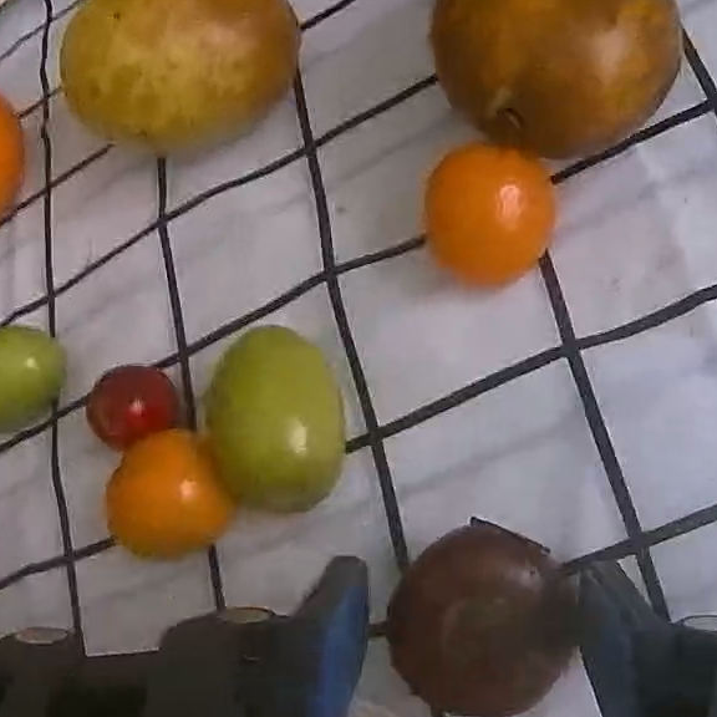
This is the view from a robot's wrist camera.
Question: Someone told to hand over the right one of the dark brown round fruit at (482, 618) and the small green fruit at (4, 381), as seen in this photo, gives the dark brown round fruit at (482, 618). Was that wrong?
A: no B: yes
Answer: A

Question: Cutting the print down the middle and keeping only the left piece, would you still have most of the small green fruit at (4, 381)?
A: no B: yes
Answer: B

Question: If an ultrasonic sensor beside the lens pinged both, which echo would return last: the dark brown round fruit at (482, 618) or the small green fruit at (4, 381)?
A: the dark brown round fruit B: the small green fruit
Answer: B

